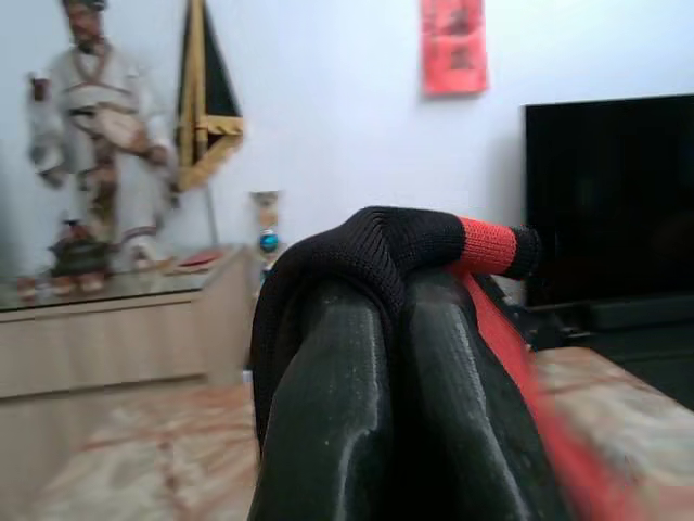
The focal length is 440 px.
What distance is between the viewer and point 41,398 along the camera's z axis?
831mm

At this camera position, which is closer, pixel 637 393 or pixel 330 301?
pixel 330 301

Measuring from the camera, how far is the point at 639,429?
23.28 inches

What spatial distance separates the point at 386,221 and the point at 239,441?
636 millimetres

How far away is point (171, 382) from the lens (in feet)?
2.794

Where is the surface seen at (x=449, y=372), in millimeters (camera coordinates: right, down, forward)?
(14, 16, 61)

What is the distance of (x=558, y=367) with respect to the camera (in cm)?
81.1

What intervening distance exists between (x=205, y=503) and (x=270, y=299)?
52.7 cm

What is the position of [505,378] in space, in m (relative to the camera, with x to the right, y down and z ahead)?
(0.023, 0.017, 0.065)

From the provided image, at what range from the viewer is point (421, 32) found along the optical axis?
123.9 centimetres

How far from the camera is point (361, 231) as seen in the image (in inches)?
3.36

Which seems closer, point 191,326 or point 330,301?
point 330,301

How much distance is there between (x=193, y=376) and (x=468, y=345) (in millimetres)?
878

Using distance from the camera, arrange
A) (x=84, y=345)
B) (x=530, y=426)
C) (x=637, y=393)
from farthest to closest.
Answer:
(x=84, y=345) > (x=637, y=393) > (x=530, y=426)

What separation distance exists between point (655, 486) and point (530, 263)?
0.532 meters

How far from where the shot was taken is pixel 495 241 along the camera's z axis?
0.108 m

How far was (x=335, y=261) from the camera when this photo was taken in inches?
3.13

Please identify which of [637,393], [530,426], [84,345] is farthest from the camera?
[84,345]

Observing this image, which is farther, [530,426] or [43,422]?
[43,422]

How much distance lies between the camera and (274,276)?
0.091 meters

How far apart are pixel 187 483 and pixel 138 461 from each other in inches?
4.06

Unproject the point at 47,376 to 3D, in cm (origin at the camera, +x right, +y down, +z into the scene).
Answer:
(-57.1, 21.8, 82.5)

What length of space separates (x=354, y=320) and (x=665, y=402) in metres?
0.765
